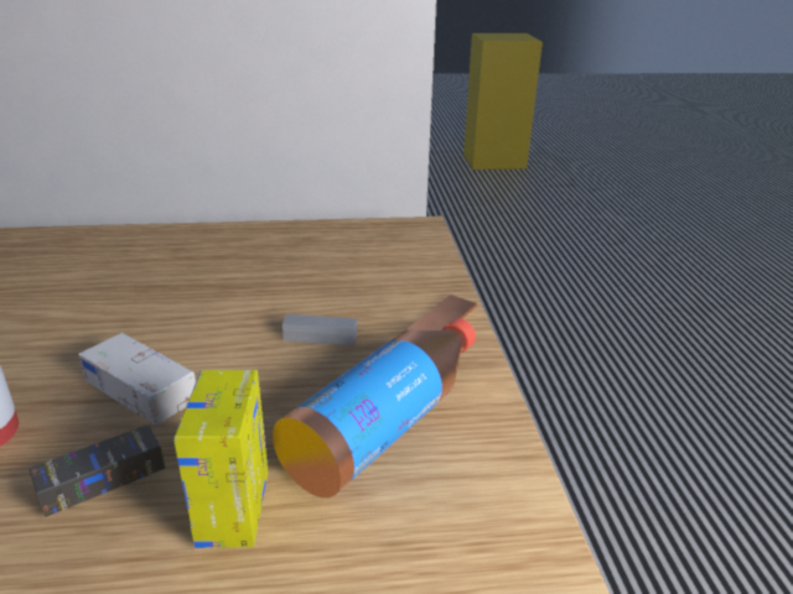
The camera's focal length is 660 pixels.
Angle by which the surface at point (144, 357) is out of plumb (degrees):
90
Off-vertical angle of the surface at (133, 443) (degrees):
90
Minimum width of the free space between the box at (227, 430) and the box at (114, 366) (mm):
82
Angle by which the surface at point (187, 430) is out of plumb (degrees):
89
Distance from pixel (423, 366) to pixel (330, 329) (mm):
152
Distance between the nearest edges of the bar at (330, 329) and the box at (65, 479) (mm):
176
